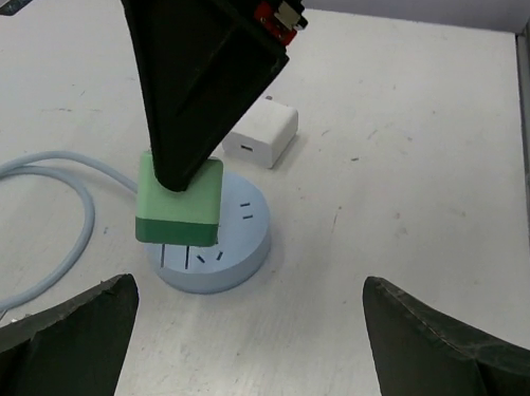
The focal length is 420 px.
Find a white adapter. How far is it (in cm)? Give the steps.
Position in the image: (262, 134)
Edge pixels: (244, 158), (282, 105)
Size in the image = √((282 - 244)² + (158 - 105)²) = 65 px
Real size ≈ 6.2 cm
Depth = focal length · real size / size in the image = 420 · 6.2 / 65 = 40.1 cm
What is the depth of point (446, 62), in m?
0.481
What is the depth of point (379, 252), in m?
0.334
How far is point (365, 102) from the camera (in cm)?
44.3
